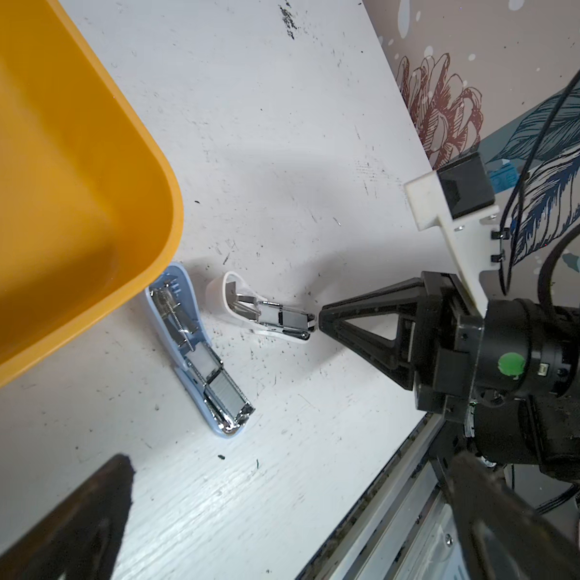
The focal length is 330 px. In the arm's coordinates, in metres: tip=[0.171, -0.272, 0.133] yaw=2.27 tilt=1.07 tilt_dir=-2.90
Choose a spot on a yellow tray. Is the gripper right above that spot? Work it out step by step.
Yellow tray: at (6, 200)
Going straight down, the gripper lands at: (145, 462)
Error right in the picture ≈ -0.094 m
Error up in the picture ≈ 0.118 m
Picture right, in the arm's axes = (cos(yaw), sin(yaw)) = (cos(2.27), sin(2.27)) = (-0.644, 0.765)
Picture up, in the arm's axes = (-sin(yaw), cos(yaw)) = (-0.765, -0.644)
Move = error right * picture right + error up * picture up = -0.094 * (-0.644, 0.765) + 0.118 * (-0.765, -0.644) = (-0.030, -0.148) m
Goal = tip + move = (0.171, -0.272) + (-0.030, -0.148) = (0.141, -0.420) m
Distance to move = sqrt((-0.030)^2 + (-0.148)^2) = 0.151 m
Lined up (within 0.02 m)? 0.151 >= 0.02, so no
